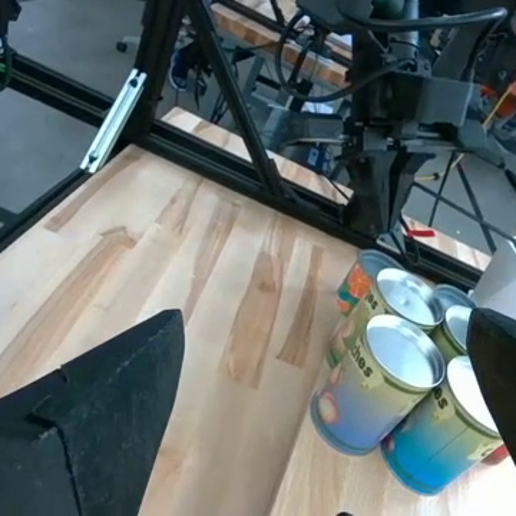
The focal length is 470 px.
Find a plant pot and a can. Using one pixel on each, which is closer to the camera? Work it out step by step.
Plant pot: at (512, 287), depth ~ 59.1 cm
Can: at (390, 370), depth ~ 33.0 cm
Comparison: 33.0 < 59.1
Answer: can
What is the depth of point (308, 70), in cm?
157.1
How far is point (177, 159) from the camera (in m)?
0.681
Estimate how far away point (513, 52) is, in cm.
344.5
